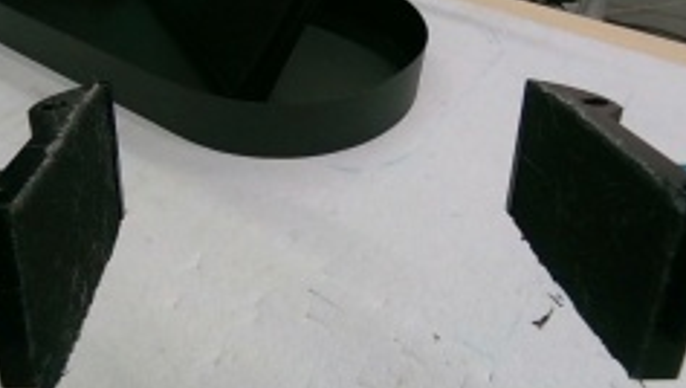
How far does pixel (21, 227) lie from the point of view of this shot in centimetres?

7.0

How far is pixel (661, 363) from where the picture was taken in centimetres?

8.8

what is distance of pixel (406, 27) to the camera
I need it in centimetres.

35.2

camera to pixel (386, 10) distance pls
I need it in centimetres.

36.4

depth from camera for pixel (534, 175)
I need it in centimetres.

11.4

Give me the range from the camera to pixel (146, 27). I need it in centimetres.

36.7

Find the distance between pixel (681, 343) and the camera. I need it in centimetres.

8.6

